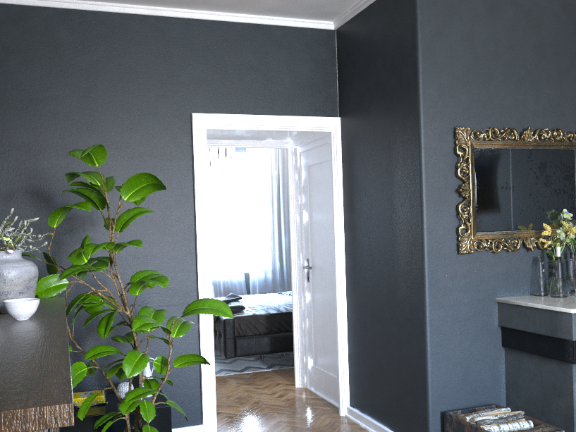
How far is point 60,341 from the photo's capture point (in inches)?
65.2

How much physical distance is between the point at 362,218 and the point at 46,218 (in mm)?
2145

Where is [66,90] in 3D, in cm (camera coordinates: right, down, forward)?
(-146, -83, 413)

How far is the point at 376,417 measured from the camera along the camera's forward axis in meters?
4.33

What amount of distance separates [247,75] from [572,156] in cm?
228

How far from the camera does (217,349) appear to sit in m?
6.52

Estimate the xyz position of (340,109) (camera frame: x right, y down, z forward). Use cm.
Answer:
(40, -81, 478)

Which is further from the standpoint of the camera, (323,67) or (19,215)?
(323,67)

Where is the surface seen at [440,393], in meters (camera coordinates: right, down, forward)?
(0.92, 1.07, 3.74)

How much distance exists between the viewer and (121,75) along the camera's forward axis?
4.26 m

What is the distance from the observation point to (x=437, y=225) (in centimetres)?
376

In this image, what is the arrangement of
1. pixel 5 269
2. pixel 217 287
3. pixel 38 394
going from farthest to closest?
pixel 217 287 → pixel 5 269 → pixel 38 394

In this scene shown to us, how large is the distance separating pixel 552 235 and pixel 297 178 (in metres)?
2.33

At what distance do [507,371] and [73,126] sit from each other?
3.20 metres

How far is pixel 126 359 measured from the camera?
299cm

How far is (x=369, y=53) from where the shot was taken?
4326 mm

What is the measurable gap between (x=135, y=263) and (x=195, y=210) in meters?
0.55

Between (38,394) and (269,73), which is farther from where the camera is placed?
(269,73)

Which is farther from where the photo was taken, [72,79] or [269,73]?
[269,73]

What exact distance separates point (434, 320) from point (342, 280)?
112 centimetres

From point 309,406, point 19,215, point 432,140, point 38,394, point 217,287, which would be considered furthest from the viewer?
point 217,287

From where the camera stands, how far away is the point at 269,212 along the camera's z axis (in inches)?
370

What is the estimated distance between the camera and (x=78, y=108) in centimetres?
416
